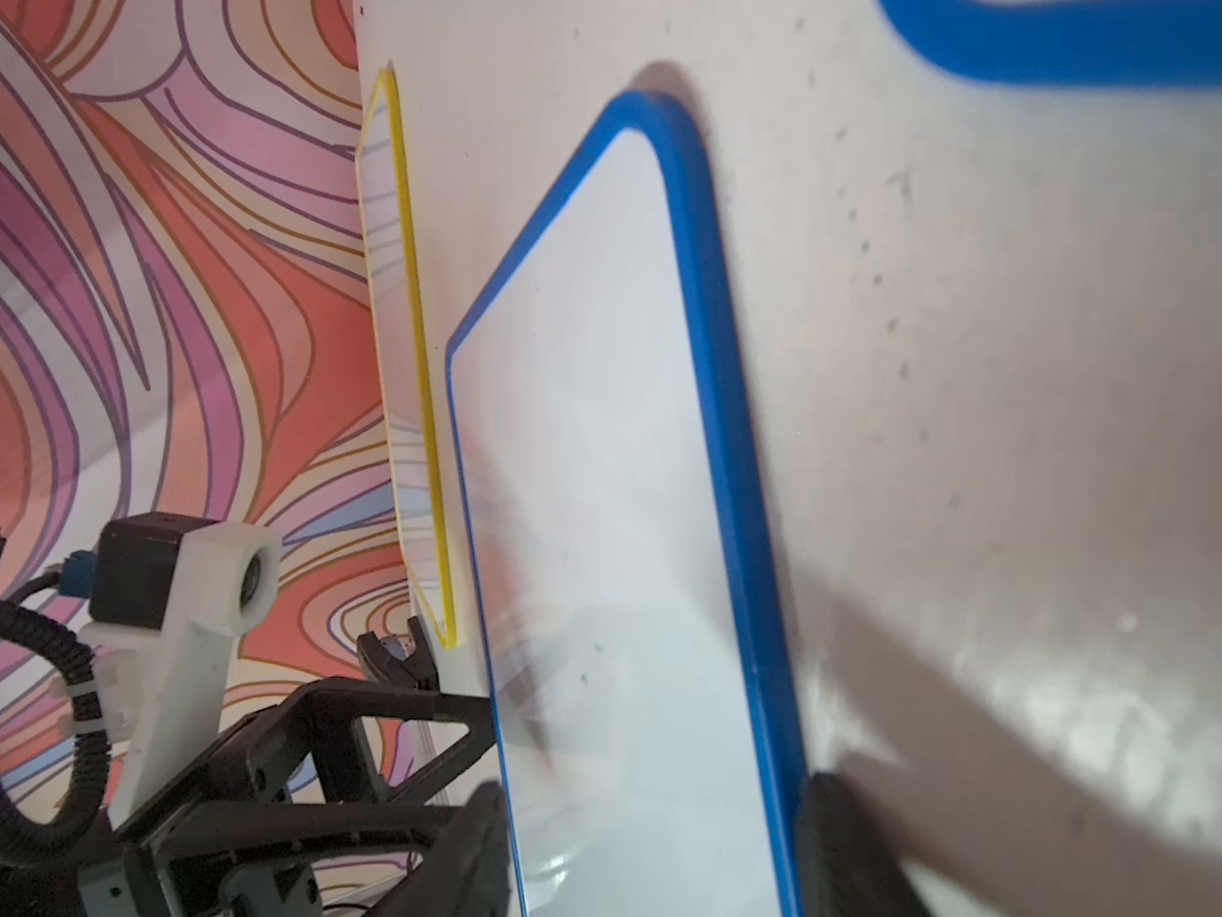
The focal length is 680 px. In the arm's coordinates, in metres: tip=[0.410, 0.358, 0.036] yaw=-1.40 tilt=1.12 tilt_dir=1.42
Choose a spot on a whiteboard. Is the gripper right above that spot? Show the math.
Whiteboard: at (676, 722)
Spot straight below the gripper: (793, 770)
Gap right in the image ≈ -0.041 m
Gap up in the image ≈ -0.016 m (as if seen from straight overhead; perspective puts the point's pixel above the landing spot)
Image right, in the arm's axes = (cos(yaw), sin(yaw)) = (cos(-1.40), sin(-1.40)) = (0.170, -0.985)
Image up, in the arm's axes = (-sin(yaw), cos(yaw)) = (0.985, 0.170)
Move = gap right × image right + gap up × image up = -0.041 × (0.170, -0.985) + (-0.016) × (0.985, 0.170) = (-0.023, 0.038) m
New position = tip + move = (0.410, 0.358) + (-0.023, 0.038) = (0.387, 0.396) m
Length of the move = √((-0.023)² + 0.038²) = 0.044 m
Lined up (within 0.02 m)? 0.044 ≥ 0.02, so no
